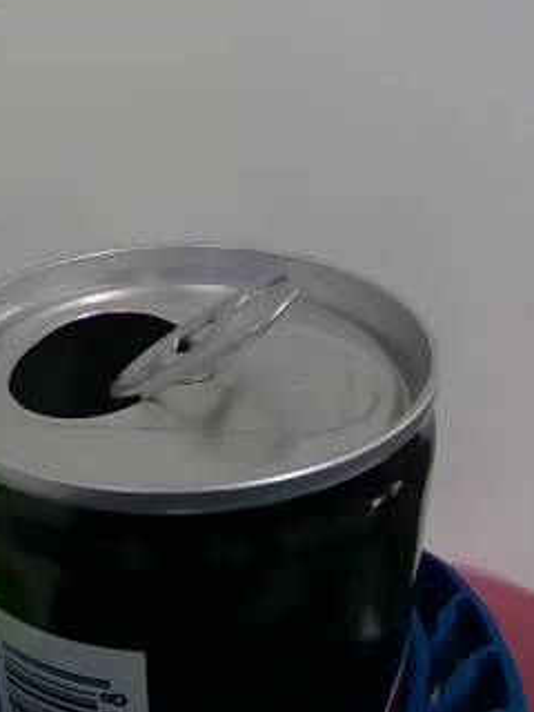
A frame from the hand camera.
Where along the depth axis is the spot at pixel 36,7, counting from the camera? Answer in a sentence.
=> That's 20.6 centimetres.
Where along the depth axis is the spot at pixel 83,152, counting from the camera? Answer in a sentence.
=> That's 23.4 centimetres.
Where along the depth axis is the spot at pixel 176,136, counting from the camera? Answer in a sentence.
=> That's 25.0 centimetres.
Where along the depth axis is the spot at pixel 290,110, counting from the camera? Answer in a sentence.
=> That's 27.0 centimetres.
Where along the depth axis is the spot at pixel 245,81, counting from the camera? Answer in a sentence.
=> That's 25.5 centimetres.
Where along the depth axis is the spot at pixel 72,1, counting from the camera? Answer in a sentence.
=> That's 21.1 centimetres.
Estimate the camera's range to the spot at pixel 154,176. Answer in a sentence.
=> It's 25.2 centimetres away.
